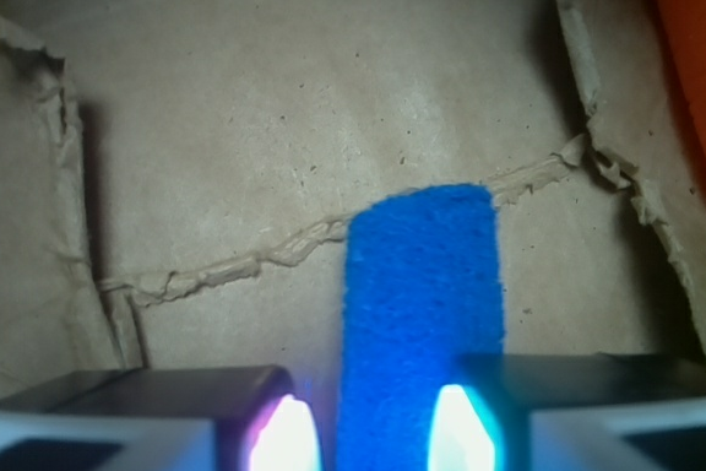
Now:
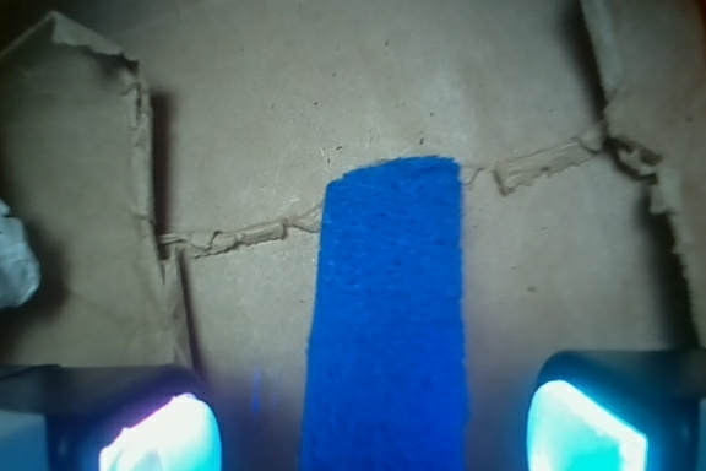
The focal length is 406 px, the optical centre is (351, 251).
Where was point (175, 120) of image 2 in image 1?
[108, 136]
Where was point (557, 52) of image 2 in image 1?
[527, 68]
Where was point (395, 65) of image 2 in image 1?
[368, 77]
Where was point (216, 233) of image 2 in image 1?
[171, 274]
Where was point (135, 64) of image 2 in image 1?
[60, 63]
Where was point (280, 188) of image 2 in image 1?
[247, 215]
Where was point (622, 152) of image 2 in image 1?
[601, 166]
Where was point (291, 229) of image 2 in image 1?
[265, 265]
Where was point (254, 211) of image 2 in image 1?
[217, 245]
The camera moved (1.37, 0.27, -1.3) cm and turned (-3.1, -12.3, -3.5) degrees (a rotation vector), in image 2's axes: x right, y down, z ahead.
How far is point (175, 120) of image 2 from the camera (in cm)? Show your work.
Same point in image 1: (108, 136)
Lens distortion: too large to triangulate
Estimated depth ~ 9.5 cm
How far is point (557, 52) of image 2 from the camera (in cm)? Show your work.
Same point in image 1: (527, 68)
Lens distortion: too large to triangulate
Estimated depth ~ 9.2 cm
